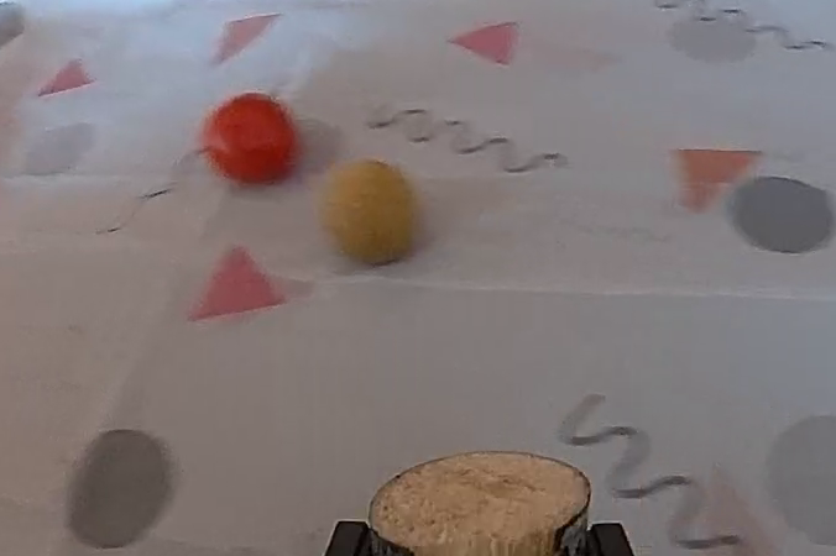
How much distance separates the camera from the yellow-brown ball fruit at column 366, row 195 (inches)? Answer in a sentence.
From where the picture was taken, the yellow-brown ball fruit at column 366, row 195 is about 7.5 inches away.
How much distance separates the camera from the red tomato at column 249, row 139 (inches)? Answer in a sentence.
From where the picture was taken, the red tomato at column 249, row 139 is about 8.4 inches away.
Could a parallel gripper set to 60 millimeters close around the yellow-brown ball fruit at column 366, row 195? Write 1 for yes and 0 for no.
1
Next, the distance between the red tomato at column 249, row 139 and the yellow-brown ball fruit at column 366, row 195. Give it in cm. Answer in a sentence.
The distance separating the red tomato at column 249, row 139 and the yellow-brown ball fruit at column 366, row 195 is roughly 5.0 centimeters.
